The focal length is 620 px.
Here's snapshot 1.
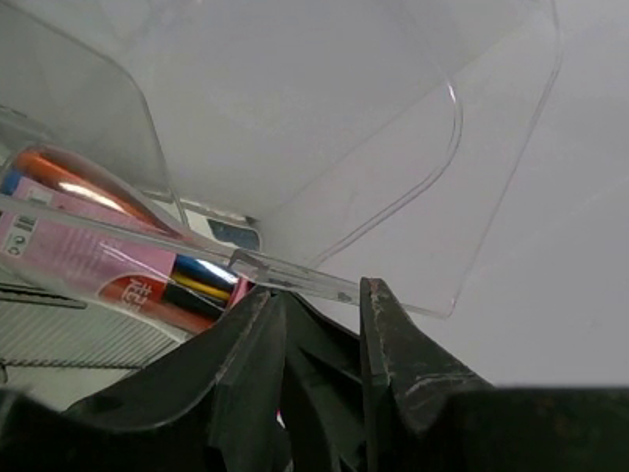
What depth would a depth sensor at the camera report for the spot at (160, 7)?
19.1 inches.
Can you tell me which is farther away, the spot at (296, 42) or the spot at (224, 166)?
The spot at (224, 166).
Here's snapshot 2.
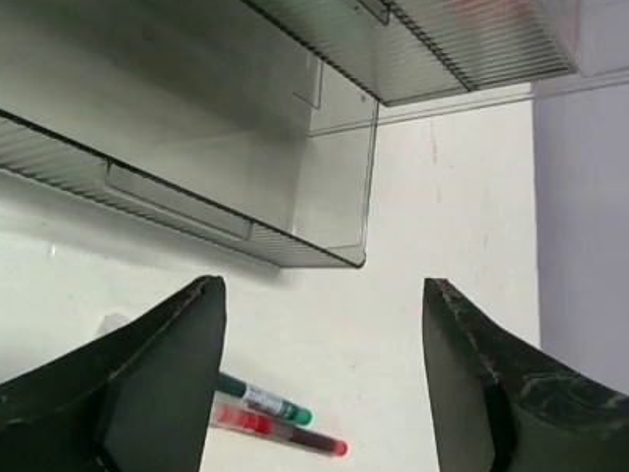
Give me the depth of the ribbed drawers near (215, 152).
12.3 inches.
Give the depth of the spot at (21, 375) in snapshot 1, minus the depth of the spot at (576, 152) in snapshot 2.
-18.9 inches.
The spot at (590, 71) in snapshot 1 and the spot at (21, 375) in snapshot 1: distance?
26.9 inches.
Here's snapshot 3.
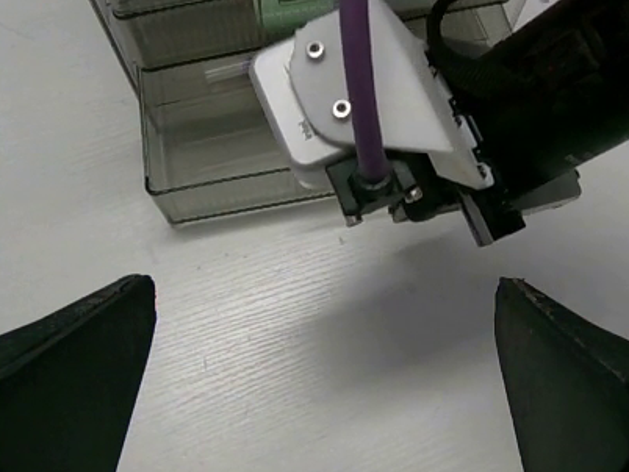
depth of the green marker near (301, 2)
13.4 inches.
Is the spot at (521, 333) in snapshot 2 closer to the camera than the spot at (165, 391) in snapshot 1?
No.
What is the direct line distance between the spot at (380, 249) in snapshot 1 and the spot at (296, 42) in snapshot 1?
12.5 inches.
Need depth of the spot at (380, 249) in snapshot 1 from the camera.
32.0 inches.
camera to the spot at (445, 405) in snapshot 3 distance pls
14.1 inches.
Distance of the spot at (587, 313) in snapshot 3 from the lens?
14.8 inches.
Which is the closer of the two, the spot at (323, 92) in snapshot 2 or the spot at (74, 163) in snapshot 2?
The spot at (74, 163) in snapshot 2.
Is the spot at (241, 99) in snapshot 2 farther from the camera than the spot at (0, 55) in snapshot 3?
No.
